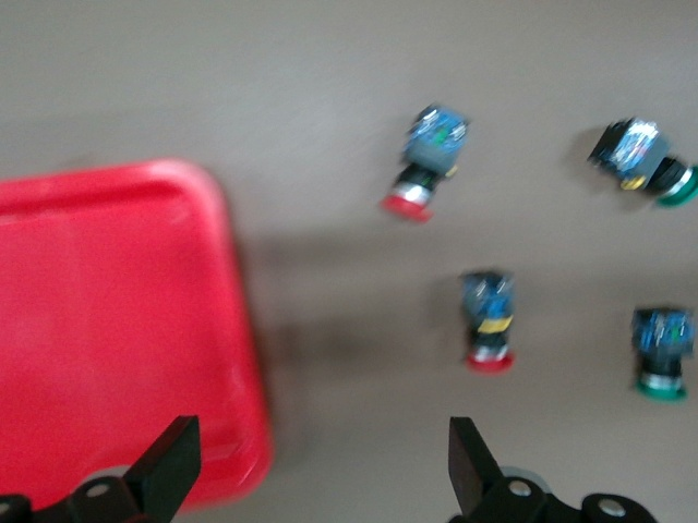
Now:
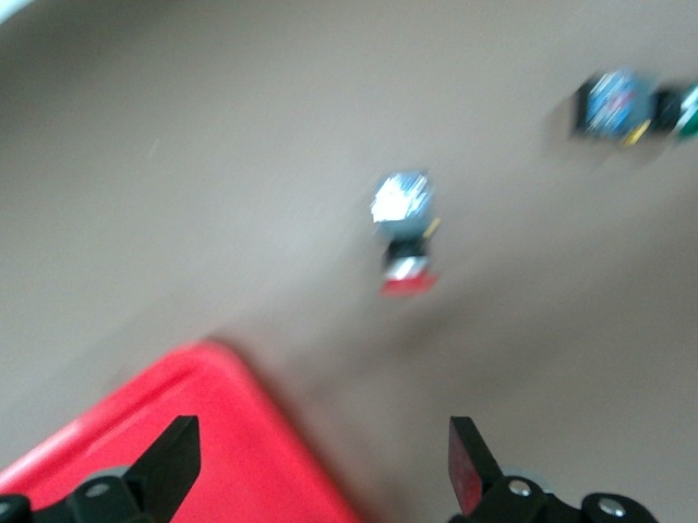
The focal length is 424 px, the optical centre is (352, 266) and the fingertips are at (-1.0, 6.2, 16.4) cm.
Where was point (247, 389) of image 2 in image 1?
[218, 232]
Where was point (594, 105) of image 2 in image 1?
[626, 141]
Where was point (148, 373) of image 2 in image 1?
[122, 170]
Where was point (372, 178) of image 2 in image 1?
[421, 102]
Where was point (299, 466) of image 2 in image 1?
[234, 325]
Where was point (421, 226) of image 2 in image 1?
[445, 164]
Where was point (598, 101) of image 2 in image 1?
[629, 140]
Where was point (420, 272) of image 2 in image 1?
[422, 204]
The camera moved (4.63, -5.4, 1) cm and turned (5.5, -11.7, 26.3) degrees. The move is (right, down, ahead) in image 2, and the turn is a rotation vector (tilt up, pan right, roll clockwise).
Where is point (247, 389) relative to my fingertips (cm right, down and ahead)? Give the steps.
Match in image 1: (218, 232)
Lens distortion: small
With the camera's turn undone = (218, 232) rotated by (-5.5, 11.7, -26.3) degrees = (314, 313)
Parallax in y = 313 − 389 = -76 px
Pixels from centre = 313 − 266 = 47 px
Depth = (focal length × move down − pixels from centre × move ahead) ÷ parallax = (424 × (-5.4) − 47 × 1) ÷ (-76) = (-2289.6 − 47) ÷ (-76) = -2336.6 ÷ (-76) = 30.7 cm
Right of the camera = (x − centre x) × depth ÷ focal length = (247 − 352) × 30.7 ÷ 424 = -7.6 cm
Down from the camera = (y − centre y) × depth ÷ focal length = (389 − 266) × 30.7 ÷ 424 = 8.9 cm
Offset = (right, down, depth) − fingertips = (-7.6, 8.9, 30.7) − (-1.0, 6.2, 16.4) = (-6.6, 2.7, 14.3) cm
Between the fingers? no
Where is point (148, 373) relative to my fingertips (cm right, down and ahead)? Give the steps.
Match in image 1: (122, 170)
Lens distortion: small
With the camera's turn undone = (122, 170) rotated by (-5.5, 11.7, -26.3) degrees = (215, 300)
Parallax in y = 300 − 373 = -73 px
Pixels from centre = 300 − 266 = 34 px
Depth = (focal length × move down − pixels from centre × move ahead) ÷ parallax = (424 × (-5.4) − 34 × 1) ÷ (-73) = (-2289.6 − 34) ÷ (-73) = -2323.6 ÷ (-73) = 31.8 cm
Right of the camera = (x − centre x) × depth ÷ focal length = (148 − 352) × 31.8 ÷ 424 = -15.3 cm
Down from the camera = (y − centre y) × depth ÷ focal length = (373 − 266) × 31.8 ÷ 424 = 8.0 cm
Offset = (right, down, depth) − fingertips = (-15.3, 8.0, 31.8) − (-1.0, 6.2, 16.4) = (-14.3, 1.8, 15.4) cm
Between the fingers? no
